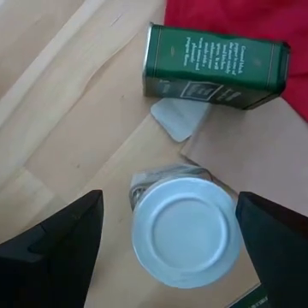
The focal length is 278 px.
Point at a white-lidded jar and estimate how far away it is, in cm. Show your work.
Position in the image: (186, 231)
Opposite edges: (187, 175), (187, 287)
Span in pixels = 287 - 175 = 112 px
True span ≈ 4.4 cm
Depth = focal length × true span / span in pixels = 278 × 4.4 / 112 = 10.9 cm
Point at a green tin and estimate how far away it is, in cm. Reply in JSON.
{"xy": [216, 67], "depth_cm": 15.8}
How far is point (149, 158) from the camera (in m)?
0.22
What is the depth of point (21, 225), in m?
0.22
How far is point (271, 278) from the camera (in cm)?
8.2
